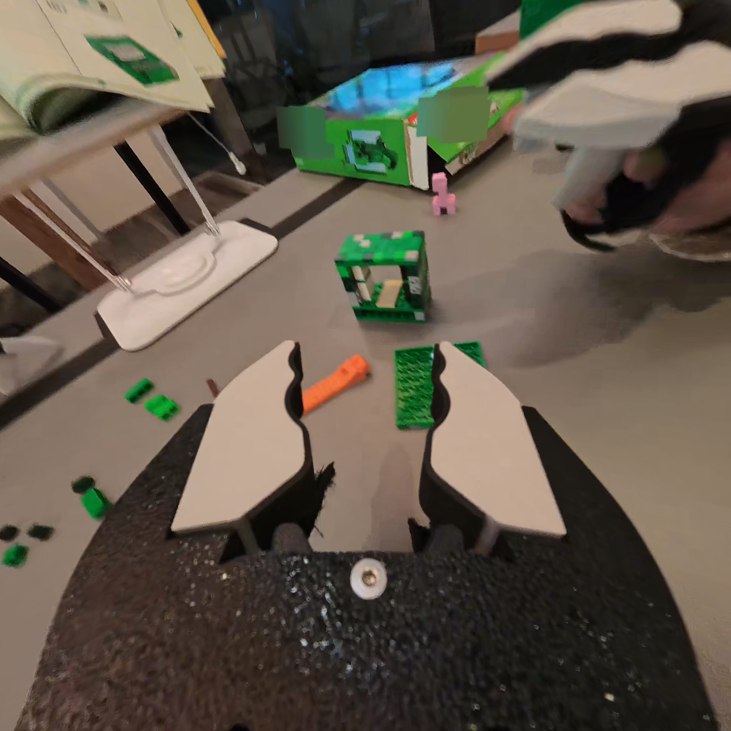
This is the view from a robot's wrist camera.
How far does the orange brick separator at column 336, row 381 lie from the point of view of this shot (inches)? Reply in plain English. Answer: The distance between the lens and the orange brick separator at column 336, row 381 is 9.4 inches.
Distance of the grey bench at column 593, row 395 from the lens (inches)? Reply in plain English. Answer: From where the picture was taken, the grey bench at column 593, row 395 is about 7.5 inches away.
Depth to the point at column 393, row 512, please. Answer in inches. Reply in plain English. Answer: Along the camera's viewing axis, the point at column 393, row 512 is 7.1 inches out.
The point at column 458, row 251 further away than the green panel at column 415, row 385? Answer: Yes
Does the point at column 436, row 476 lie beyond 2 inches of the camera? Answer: Yes
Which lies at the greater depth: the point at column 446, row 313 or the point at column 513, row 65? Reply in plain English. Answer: Comparing the point at column 513, row 65 and the point at column 446, row 313, the more distant object is the point at column 446, row 313.
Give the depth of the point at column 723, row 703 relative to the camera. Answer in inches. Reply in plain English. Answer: The distance between the lens and the point at column 723, row 703 is 4.4 inches.
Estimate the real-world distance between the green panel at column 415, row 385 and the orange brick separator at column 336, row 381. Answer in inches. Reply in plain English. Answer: Straight-line distance, the green panel at column 415, row 385 to the orange brick separator at column 336, row 381: 2.4 inches.
